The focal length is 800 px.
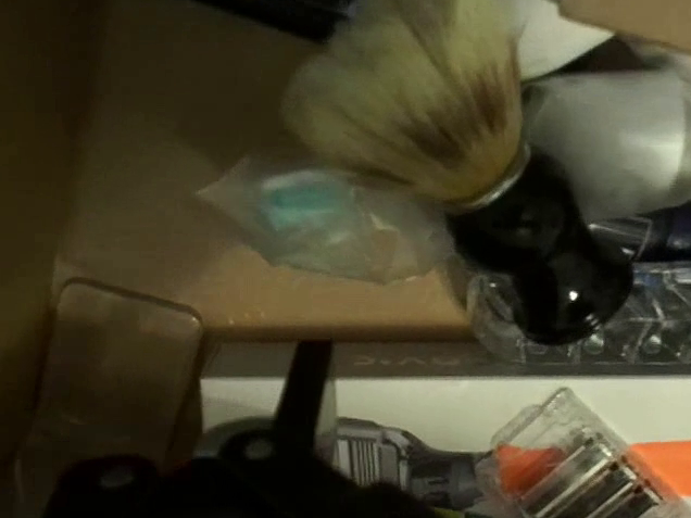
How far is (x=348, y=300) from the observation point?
28.7 cm

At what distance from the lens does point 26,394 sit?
29.3 cm

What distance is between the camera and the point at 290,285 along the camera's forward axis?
0.285 metres

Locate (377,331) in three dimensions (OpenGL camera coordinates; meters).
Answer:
(0.012, -0.026, -0.289)

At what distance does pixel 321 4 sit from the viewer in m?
0.233

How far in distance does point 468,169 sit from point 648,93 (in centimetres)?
6.3

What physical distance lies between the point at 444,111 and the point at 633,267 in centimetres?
9.2

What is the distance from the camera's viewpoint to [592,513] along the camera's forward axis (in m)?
0.273

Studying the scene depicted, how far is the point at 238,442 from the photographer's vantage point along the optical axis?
0.117 metres

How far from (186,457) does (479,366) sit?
0.407ft

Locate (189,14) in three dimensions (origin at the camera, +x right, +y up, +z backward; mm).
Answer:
(-47, 75, -250)

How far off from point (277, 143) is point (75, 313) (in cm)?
9.7

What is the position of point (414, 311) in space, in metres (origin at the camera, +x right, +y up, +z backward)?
(0.025, -0.019, -0.287)

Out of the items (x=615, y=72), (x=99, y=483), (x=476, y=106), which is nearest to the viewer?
(x=99, y=483)

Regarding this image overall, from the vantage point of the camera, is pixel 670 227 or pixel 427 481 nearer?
pixel 670 227

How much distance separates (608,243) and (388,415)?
0.314ft

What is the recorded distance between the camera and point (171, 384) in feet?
0.993

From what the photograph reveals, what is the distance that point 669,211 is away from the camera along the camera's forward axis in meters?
0.222

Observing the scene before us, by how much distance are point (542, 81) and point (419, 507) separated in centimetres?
14.3

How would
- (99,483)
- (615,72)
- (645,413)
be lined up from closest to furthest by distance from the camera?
(99,483) < (615,72) < (645,413)

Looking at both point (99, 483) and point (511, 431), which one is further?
point (511, 431)

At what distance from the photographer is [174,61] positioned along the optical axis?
25.6 cm

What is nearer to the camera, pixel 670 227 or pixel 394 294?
pixel 670 227
